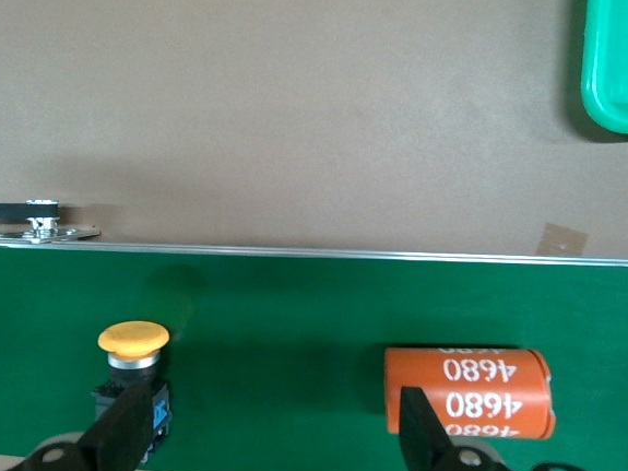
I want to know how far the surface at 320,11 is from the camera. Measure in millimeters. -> The surface at 320,11 sits 294 mm from the camera.
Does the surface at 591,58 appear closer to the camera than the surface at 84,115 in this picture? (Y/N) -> Y
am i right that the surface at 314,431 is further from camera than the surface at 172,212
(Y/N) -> N
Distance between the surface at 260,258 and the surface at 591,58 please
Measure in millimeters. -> Going straight from the surface at 260,258 to the surface at 591,58 covers 233 mm.
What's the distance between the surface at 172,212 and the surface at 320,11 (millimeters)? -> The estimated distance from the surface at 320,11 to the surface at 172,212 is 181 mm.
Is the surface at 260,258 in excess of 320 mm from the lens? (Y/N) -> N
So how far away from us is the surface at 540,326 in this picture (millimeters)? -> From the lens, the surface at 540,326 is about 234 mm away.
